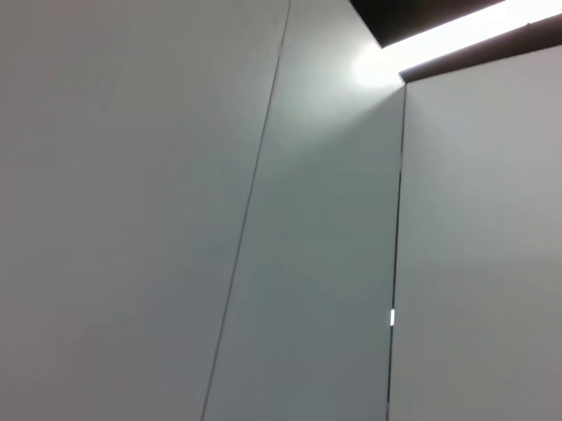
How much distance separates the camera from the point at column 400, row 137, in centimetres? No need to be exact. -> Approx. 105 cm
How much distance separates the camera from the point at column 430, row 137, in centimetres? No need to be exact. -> Approx. 103 cm
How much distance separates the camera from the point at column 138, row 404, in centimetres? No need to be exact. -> Approx. 45 cm
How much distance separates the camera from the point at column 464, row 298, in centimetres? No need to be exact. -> Approx. 86 cm
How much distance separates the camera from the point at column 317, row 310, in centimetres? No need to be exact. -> Approx. 71 cm
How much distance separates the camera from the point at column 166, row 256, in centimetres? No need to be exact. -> Approx. 49 cm
